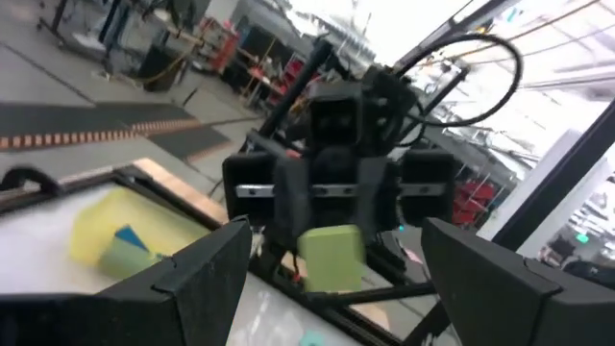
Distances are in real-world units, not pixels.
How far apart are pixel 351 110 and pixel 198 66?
222.01 inches

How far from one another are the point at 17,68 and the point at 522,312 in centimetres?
353.1

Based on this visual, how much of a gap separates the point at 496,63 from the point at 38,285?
4759 mm

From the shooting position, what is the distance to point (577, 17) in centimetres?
270.3

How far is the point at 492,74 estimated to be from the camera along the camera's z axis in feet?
13.310

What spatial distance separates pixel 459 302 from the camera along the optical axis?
84mm

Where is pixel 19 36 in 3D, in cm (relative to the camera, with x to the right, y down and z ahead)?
(-282.5, -135.8, 300.0)

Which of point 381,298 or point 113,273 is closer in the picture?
point 113,273

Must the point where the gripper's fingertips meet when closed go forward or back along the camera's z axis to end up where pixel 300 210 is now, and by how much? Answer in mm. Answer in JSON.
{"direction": "forward", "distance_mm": 97}

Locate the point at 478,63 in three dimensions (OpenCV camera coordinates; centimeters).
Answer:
(218.4, -145.6, 401.5)

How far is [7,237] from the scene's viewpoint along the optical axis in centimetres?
41.3

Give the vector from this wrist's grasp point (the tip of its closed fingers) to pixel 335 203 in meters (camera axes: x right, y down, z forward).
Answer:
(0.010, 0.002, 0.133)

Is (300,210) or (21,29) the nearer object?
(300,210)

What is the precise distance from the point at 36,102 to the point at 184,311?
301.4 centimetres

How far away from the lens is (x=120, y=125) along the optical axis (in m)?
2.687

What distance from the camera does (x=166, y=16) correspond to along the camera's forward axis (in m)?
4.167

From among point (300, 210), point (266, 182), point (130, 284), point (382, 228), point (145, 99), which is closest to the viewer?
point (130, 284)

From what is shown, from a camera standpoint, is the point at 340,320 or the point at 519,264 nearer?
the point at 519,264

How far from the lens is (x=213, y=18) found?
481.4cm

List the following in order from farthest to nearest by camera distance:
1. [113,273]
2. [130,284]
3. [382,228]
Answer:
[113,273], [382,228], [130,284]

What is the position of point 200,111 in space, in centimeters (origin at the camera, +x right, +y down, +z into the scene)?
(-153.9, -90.7, 434.5)

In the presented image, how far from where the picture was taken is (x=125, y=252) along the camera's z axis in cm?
46.0

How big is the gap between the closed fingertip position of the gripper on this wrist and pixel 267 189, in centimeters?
15.8

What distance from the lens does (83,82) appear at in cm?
296.7

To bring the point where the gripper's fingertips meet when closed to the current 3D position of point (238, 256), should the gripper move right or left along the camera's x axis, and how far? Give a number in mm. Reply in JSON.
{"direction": "left", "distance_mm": 31}

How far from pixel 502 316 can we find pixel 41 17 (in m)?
4.950

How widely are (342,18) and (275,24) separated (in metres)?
1.044
